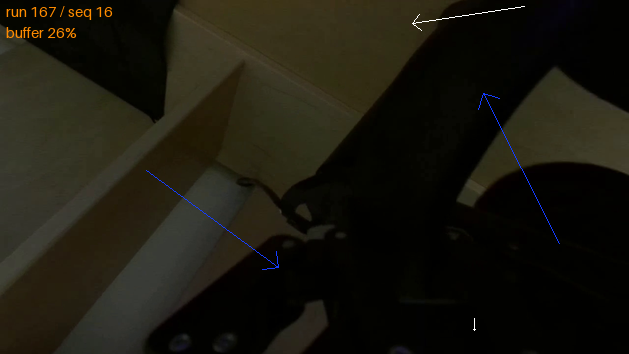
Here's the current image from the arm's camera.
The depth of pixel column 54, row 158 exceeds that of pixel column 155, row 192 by 11.2 cm.
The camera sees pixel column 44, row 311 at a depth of 35.8 cm.
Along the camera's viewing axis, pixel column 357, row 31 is 42.8 cm out.
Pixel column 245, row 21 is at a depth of 47.4 cm.
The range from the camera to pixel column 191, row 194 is 64.7 cm.
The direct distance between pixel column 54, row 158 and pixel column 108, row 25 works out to 23.1 cm.
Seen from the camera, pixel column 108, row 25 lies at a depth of 55.6 cm.
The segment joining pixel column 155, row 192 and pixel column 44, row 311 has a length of 17.2 cm.
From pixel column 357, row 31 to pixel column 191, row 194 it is 40.4 cm.
